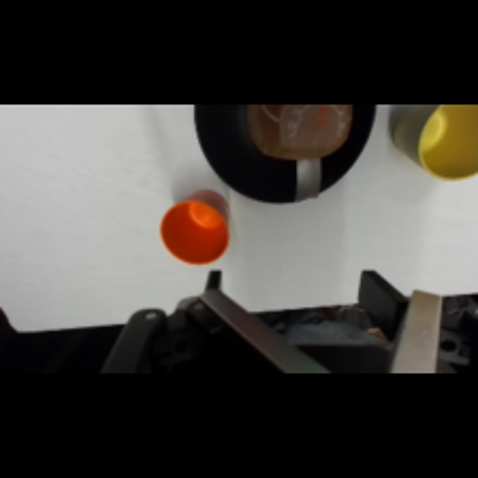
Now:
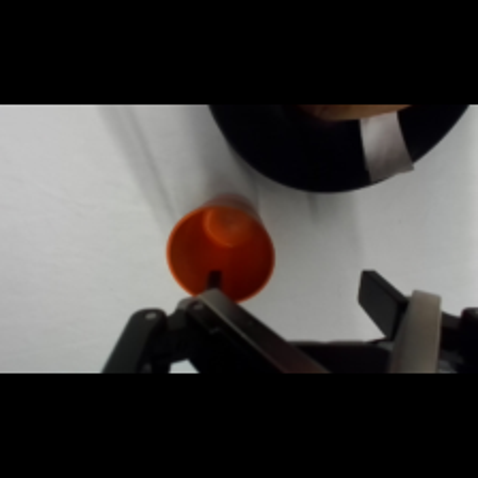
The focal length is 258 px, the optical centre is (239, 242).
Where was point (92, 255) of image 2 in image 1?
[104, 220]
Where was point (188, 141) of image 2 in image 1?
[185, 151]
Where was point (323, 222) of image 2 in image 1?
[272, 220]
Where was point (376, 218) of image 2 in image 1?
[308, 222]
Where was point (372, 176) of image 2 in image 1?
[297, 196]
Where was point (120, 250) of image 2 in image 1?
[125, 220]
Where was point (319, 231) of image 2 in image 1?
[269, 226]
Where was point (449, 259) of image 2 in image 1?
[354, 257]
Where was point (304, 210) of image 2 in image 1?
[260, 209]
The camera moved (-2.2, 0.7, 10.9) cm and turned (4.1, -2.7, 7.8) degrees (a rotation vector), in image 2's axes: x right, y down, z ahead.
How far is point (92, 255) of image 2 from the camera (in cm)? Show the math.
In image 1: (104, 220)
Lens distortion: small
Without the rotation = (104, 220) rotated by (-4.1, 2.7, -7.8) degrees = (119, 256)
Parallax in x = 119 - 92 = 27 px
Pixels from centre = 119 - 239 = -120 px
Depth = (focal length * move right - pixels from centre * move ahead) / parallax = (258 * (-2.2) - (-120) * 10.9) / 27 = (-567.6 - (-1308)) / 27 = 740.4 / 27 = 27.4 cm
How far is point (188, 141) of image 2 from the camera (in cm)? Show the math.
In image 1: (185, 151)
Lens distortion: small
Without the rotation = (185, 151) rotated by (-4.1, 2.7, -7.8) degrees = (188, 179)
Parallax in y = 179 - 141 = 38 px
Pixels from centre = 179 - 242 = -63 px
Depth = (focal length * move down - pixels from centre * move ahead) / parallax = (258 * 0.7 - (-63) * 10.9) / 38 = (180.6 - (-686.7)) / 38 = 867.3 / 38 = 22.8 cm
